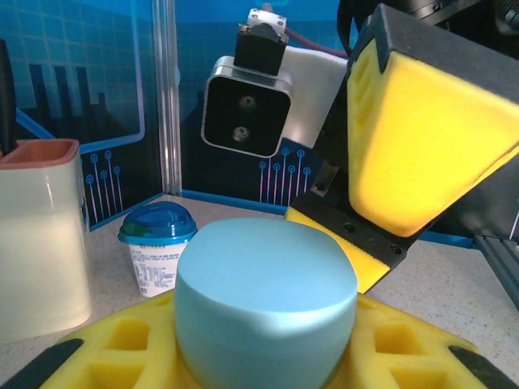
To push the lid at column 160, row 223 off the nearer of the photo's left and right edges, which side of it do I poke, right or left?
=> right
Moving the lid away from the photo's centre by pushing: which side is the pusher on, right or left?
=> right
